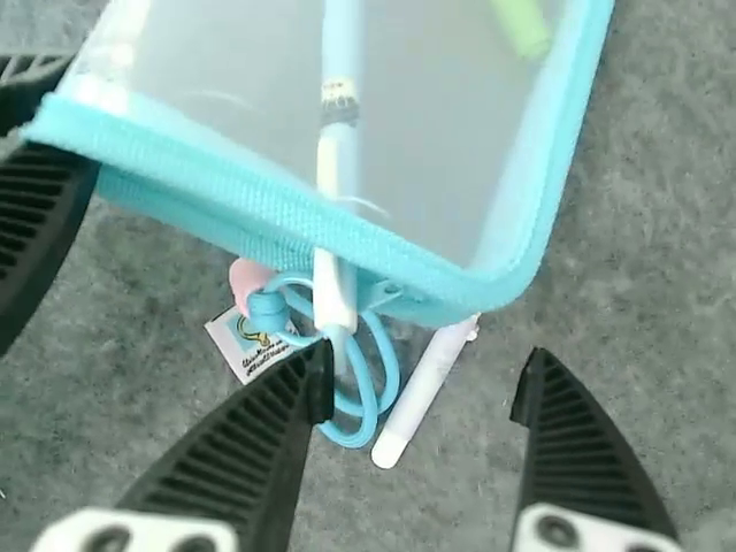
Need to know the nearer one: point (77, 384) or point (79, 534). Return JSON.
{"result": "point (79, 534)"}
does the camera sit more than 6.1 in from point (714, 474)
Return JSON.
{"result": true}
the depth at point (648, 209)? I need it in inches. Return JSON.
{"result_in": 8.3}
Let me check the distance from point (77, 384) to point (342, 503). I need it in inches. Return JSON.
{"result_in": 4.7}
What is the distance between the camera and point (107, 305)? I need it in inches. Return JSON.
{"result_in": 8.3}
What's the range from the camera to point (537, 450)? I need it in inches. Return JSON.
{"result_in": 3.7}
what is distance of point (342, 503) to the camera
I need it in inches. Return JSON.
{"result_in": 8.7}
